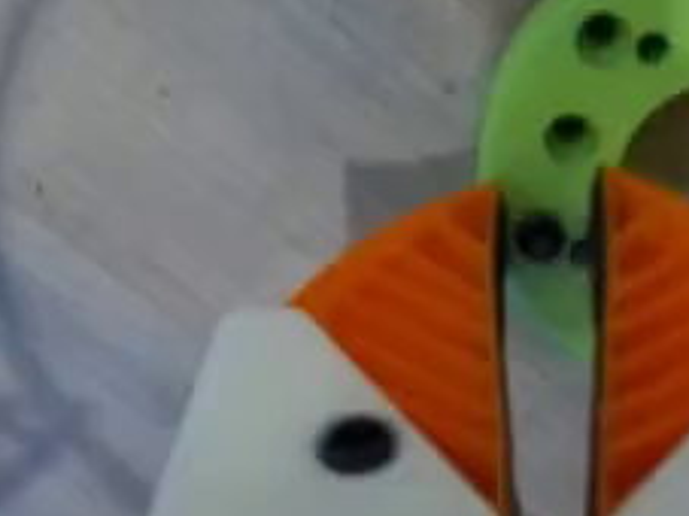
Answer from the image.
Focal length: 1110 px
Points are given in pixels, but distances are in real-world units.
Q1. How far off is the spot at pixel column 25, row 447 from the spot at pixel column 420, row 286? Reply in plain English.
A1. I get 12 centimeters.

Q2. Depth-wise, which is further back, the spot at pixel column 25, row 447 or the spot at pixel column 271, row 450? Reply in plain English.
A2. Looks like the spot at pixel column 25, row 447.

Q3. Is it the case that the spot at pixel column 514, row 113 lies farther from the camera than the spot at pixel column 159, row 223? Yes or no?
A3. no

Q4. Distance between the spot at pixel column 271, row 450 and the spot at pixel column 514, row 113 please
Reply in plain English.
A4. Looks like 8 centimeters.

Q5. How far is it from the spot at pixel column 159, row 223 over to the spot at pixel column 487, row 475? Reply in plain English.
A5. It's about 11 centimeters.

